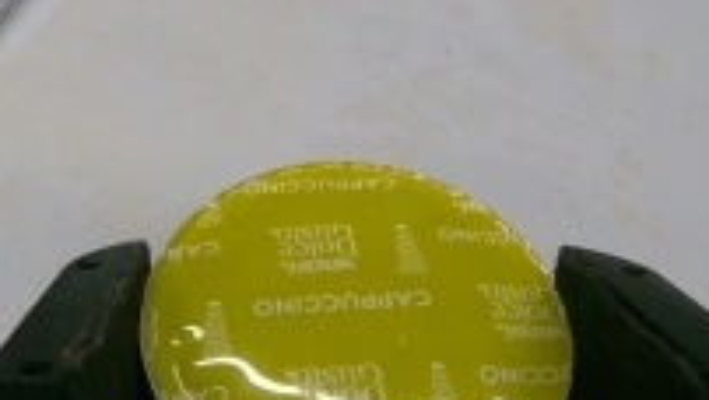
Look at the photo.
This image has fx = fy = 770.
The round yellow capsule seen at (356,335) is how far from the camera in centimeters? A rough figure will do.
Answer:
About 9 centimetres.
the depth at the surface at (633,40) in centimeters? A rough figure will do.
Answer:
It's 20 centimetres away.
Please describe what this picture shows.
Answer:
A round yellow-green Dolce Gusto cappuccino capsule is positioned between two dark gripper fingers above a pale surface.
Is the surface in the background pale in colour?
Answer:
Yes, it is pale
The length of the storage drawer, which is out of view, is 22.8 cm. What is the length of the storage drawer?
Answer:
The storage drawer is 22.8 cm long.
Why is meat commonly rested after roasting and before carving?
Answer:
Resting allows the juices to settle, so that less liquid is lost when the meat is carved.
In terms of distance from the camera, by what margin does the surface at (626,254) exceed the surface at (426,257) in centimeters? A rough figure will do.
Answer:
About 6 centimetres.
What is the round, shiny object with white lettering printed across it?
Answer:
A cappuccino coffee capsule
